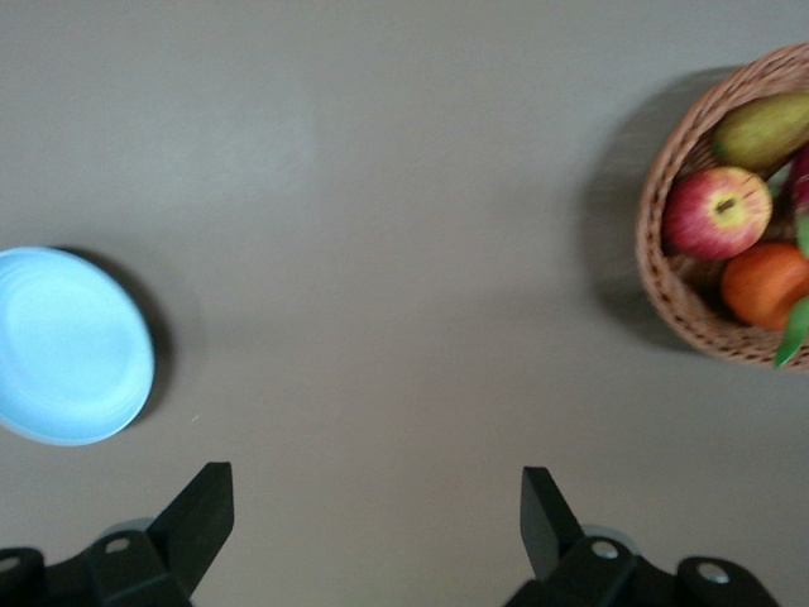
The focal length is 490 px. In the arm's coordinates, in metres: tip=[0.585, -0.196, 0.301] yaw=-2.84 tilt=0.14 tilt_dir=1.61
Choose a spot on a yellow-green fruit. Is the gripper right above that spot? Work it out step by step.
Yellow-green fruit: at (756, 135)
Where the gripper would land: (409, 302)
Offset right in the picture ≈ 0.259 m
Offset up in the picture ≈ 0.135 m
Picture right, in the arm's axes = (cos(yaw), sin(yaw)) = (cos(-2.84), sin(-2.84)) = (-0.955, -0.297)
Picture up, in the arm's axes = (-sin(yaw), cos(yaw)) = (0.297, -0.955)
Move = offset right × picture right + offset up × picture up = 0.259 × (-0.955, -0.297) + 0.135 × (0.297, -0.955) = (-0.207, -0.206) m
Target = tip + move = (0.585, -0.196) + (-0.207, -0.206) = (0.378, -0.402) m
Length of the move = √((-0.207)² + (-0.206)²) = 0.292 m
Lined up (within 0.02 m)? 0.292 ≥ 0.02, so no
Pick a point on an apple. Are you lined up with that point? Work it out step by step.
Apple: at (717, 211)
Where the gripper would land: (409, 302)
Offset right in the picture ≈ 0.233 m
Offset up in the picture ≈ 0.082 m
Picture right, in the arm's axes = (cos(yaw), sin(yaw)) = (cos(-2.84), sin(-2.84)) = (-0.955, -0.297)
Picture up, in the arm's axes = (-sin(yaw), cos(yaw)) = (0.297, -0.955)
Move = offset right × picture right + offset up × picture up = 0.233 × (-0.955, -0.297) + 0.082 × (0.297, -0.955) = (-0.198, -0.148) m
Target = tip + move = (0.585, -0.196) + (-0.198, -0.148) = (0.387, -0.344) m
Length of the move = √((-0.198)² + (-0.148)²) = 0.247 m
Lined up (within 0.02 m)? 0.247 ≥ 0.02, so no
